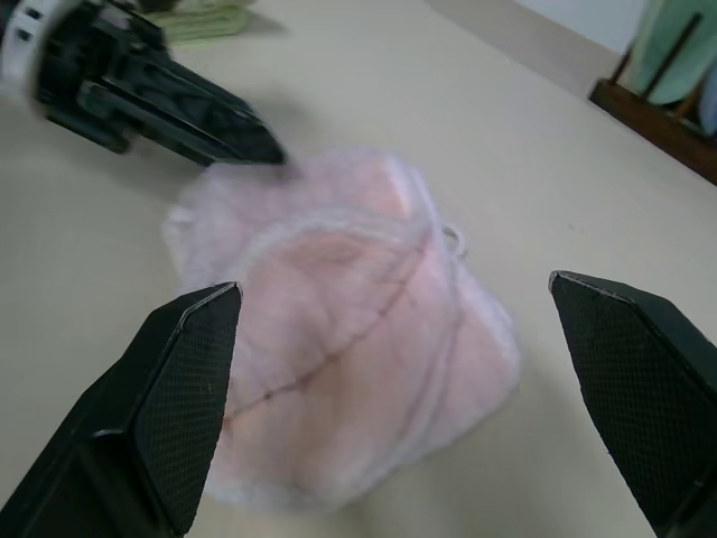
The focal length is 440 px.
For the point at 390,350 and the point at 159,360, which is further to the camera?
the point at 390,350

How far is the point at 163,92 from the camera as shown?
189mm

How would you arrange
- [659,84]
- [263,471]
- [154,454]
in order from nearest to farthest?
[154,454] → [263,471] → [659,84]

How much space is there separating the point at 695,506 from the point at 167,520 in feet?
0.250

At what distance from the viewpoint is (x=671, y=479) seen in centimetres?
6.4

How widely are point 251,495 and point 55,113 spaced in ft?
0.595

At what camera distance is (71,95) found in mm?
189

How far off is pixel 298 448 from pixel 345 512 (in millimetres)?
25

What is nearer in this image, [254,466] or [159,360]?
[159,360]

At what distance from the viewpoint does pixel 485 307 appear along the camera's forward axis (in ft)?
0.639

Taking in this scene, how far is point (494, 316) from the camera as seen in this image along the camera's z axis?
19.4 cm

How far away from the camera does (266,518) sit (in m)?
0.137

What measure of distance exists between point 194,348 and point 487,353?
0.441 ft

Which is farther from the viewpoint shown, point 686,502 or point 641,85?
point 641,85

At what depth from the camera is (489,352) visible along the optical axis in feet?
0.590

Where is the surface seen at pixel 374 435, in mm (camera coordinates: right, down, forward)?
(7, 58, 154)

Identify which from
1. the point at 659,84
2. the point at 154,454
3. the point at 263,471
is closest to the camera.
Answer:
the point at 154,454

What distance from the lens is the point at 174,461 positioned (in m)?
0.066

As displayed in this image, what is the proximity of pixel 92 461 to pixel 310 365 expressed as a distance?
10.8cm

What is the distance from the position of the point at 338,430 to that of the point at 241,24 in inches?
14.87

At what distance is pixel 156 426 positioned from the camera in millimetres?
61

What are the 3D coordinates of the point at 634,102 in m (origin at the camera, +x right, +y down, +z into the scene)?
(0.259, -0.153, 0.403)

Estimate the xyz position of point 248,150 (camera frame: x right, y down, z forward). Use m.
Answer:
(-0.048, -0.054, 0.201)
